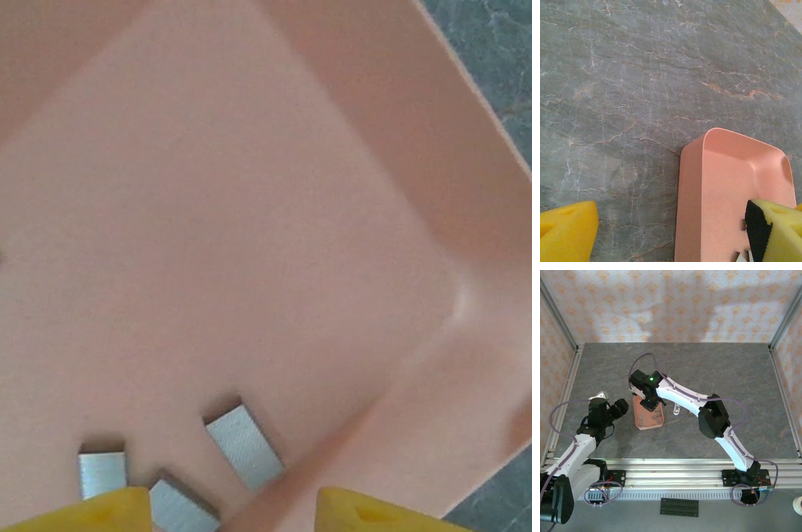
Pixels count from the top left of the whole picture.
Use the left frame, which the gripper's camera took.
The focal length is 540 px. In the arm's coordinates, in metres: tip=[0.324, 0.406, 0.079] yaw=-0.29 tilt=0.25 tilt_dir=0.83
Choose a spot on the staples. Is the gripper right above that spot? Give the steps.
Staples: at (243, 446)
Spot straight below the gripper: (211, 389)
Error right in the picture ≈ 0.008 m
Error up in the picture ≈ -0.015 m
Picture right, in the arm's axes = (cos(yaw), sin(yaw)) = (cos(-0.29), sin(-0.29)) = (0.958, -0.286)
Picture up, in the arm's axes = (-sin(yaw), cos(yaw)) = (0.286, 0.958)
Move = error right · picture right + error up · picture up = 0.008 · (0.958, -0.286) + (-0.015) · (0.286, 0.958) = (0.003, -0.017) m
New position = tip + move = (0.324, 0.406) + (0.003, -0.017) = (0.327, 0.389) m
Distance to move = √(0.003² + (-0.017)²) = 0.017 m
Lined up (within 0.02 m)? 0.017 < 0.02, so yes
